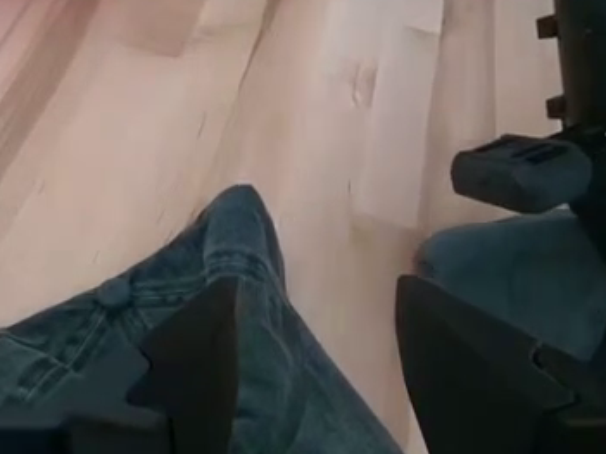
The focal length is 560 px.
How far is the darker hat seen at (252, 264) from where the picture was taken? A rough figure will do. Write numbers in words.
two hundred fifty-two millimetres
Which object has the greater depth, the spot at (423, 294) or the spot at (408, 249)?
the spot at (408, 249)
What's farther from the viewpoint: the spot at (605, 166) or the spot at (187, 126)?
the spot at (187, 126)
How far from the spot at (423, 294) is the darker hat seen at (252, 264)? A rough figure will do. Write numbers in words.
one hundred sixty-two millimetres
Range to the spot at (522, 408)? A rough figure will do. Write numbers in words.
sixty-four millimetres
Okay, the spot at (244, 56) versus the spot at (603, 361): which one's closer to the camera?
the spot at (603, 361)
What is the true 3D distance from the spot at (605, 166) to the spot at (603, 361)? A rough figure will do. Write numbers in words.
one hundred twenty-one millimetres
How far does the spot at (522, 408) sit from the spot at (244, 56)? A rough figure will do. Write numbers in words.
three hundred sixty-nine millimetres
